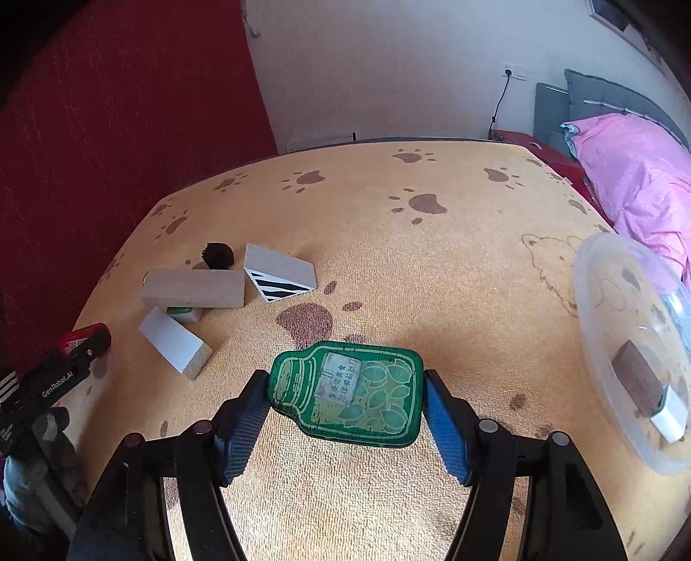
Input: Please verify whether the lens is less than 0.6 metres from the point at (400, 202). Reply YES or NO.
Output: YES
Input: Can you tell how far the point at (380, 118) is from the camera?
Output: 1.190 metres
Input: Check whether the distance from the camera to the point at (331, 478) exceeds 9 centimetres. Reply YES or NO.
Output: YES
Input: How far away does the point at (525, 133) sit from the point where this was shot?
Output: 1.035 metres
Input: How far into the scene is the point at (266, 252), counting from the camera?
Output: 0.193 metres
